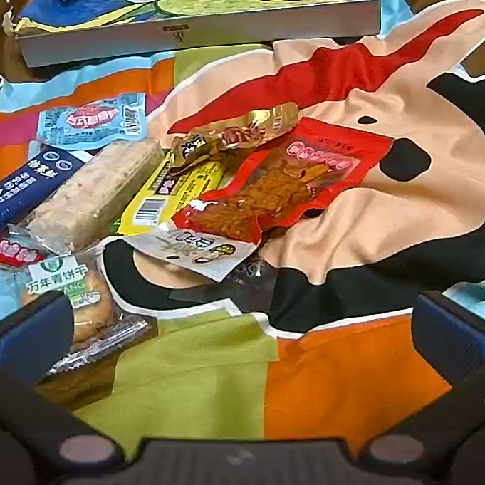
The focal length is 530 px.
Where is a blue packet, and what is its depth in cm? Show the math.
Pixel: (102, 122)
Opposite edges: (36, 136), (145, 114)
Apparent span = √((145 - 36)² + (136 - 114)²) = 111 px
True span ≈ 9.1 cm
Distance from the camera = focal length · true span / apparent span = 530 · 9.1 / 111 = 43.5 cm
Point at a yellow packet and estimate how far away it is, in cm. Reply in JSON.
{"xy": [165, 192], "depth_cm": 36.4}
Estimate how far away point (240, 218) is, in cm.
30.3
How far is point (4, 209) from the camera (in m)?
0.336
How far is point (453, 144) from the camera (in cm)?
31.8
